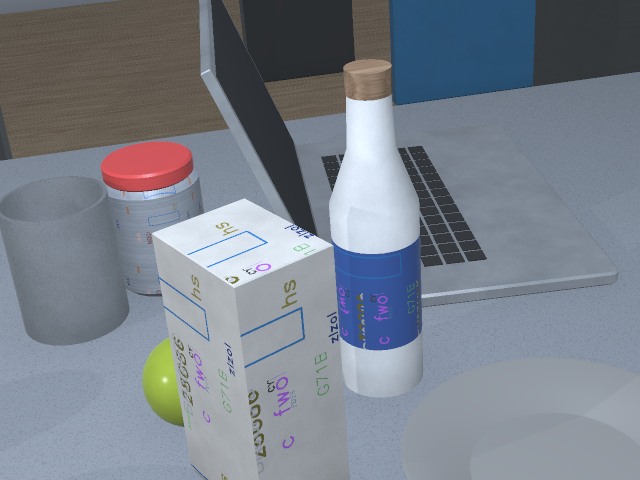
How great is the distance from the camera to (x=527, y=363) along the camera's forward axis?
0.665 metres

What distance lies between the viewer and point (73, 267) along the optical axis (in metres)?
0.733

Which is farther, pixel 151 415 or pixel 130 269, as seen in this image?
pixel 130 269

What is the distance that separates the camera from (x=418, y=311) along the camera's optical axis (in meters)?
0.659

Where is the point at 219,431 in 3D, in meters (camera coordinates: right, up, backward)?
(-0.059, -0.112, -0.560)

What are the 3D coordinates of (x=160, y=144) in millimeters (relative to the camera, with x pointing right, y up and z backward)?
(-137, 82, -823)

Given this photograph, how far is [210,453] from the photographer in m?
0.583

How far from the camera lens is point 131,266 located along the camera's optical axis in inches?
31.69

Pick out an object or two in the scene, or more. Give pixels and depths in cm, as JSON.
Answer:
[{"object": "mug", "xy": [64, 259], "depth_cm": 72.8}, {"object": "box", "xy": [255, 345], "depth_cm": 50.2}]

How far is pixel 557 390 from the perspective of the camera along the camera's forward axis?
0.649 meters

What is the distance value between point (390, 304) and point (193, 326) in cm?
15.5

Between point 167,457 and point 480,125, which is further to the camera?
point 480,125

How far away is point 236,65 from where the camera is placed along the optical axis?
32.99 inches

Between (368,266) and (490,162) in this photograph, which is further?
(490,162)

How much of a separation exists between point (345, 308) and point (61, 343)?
25.1 cm

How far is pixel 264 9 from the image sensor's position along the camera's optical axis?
11.128ft

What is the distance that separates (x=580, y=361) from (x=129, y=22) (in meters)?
4.085

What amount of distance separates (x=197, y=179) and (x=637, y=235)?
39.4 cm
